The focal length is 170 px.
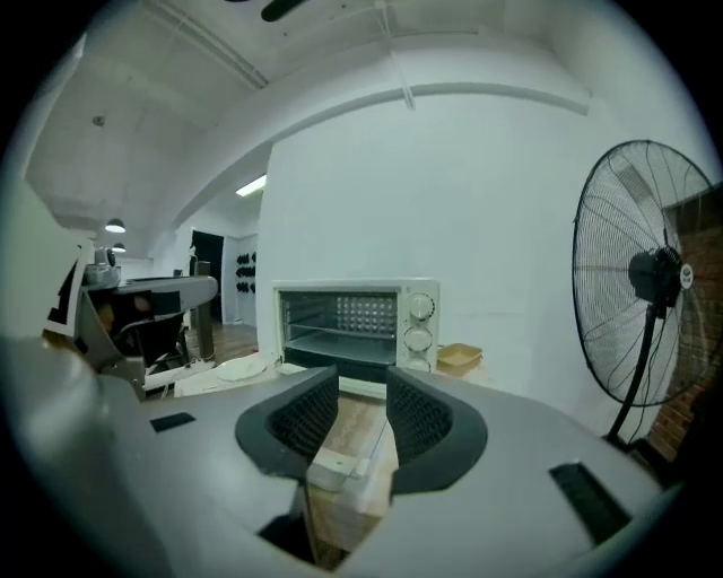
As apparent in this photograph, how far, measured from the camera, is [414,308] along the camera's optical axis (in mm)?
301

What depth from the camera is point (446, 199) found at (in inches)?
25.18

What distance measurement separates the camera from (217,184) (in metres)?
1.410

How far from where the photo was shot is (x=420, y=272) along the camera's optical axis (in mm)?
682

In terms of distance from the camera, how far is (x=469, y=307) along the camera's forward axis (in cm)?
61.3

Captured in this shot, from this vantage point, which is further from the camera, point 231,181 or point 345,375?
point 231,181

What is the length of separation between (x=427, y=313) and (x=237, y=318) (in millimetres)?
5120

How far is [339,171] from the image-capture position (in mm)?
812

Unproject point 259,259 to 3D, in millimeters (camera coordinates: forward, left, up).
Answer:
(1012, 671, 164)

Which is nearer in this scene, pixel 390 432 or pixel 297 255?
pixel 390 432

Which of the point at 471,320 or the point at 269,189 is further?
the point at 269,189

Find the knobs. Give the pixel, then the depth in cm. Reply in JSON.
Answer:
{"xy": [420, 305], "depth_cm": 29.9}

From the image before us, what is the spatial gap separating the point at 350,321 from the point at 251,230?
4.226 m

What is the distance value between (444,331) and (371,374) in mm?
419

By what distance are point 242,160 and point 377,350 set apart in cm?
187.1

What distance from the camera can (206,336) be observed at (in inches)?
62.24

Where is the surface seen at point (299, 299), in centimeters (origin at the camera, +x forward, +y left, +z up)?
(51.6, 19.4, -4.9)

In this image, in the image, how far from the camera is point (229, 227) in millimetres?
3598
